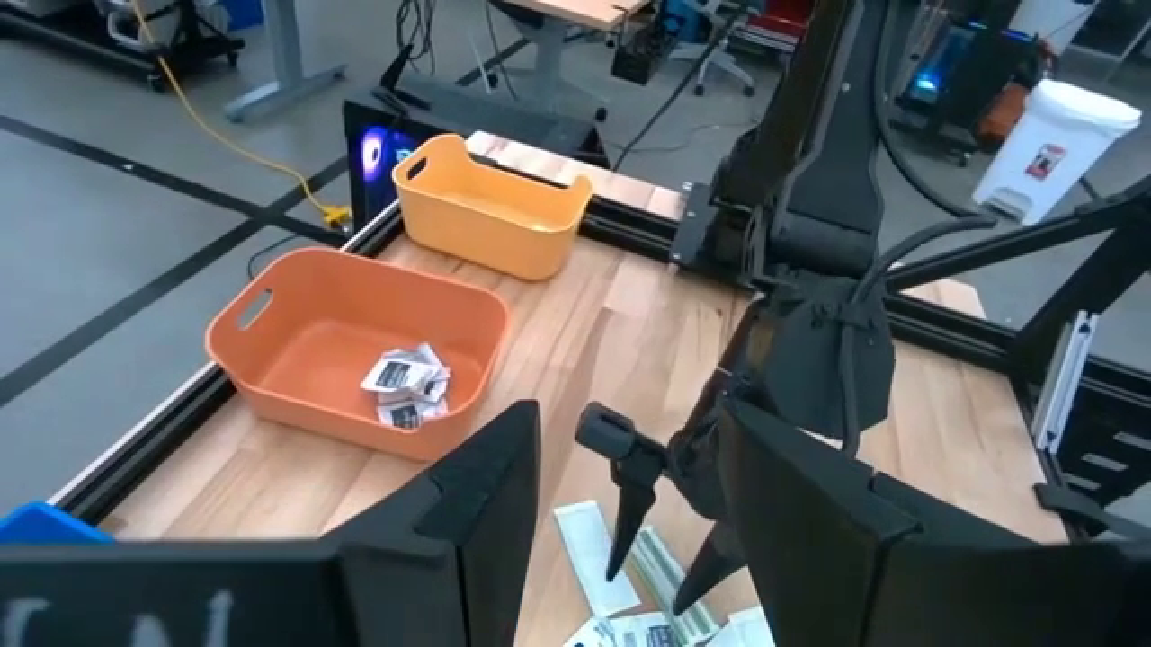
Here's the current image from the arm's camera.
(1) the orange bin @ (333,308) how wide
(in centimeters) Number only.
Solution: 21.1
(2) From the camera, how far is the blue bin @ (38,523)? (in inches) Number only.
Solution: 12.9
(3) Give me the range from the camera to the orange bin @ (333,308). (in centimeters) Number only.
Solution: 52.9
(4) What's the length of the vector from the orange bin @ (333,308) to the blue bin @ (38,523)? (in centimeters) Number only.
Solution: 25.3
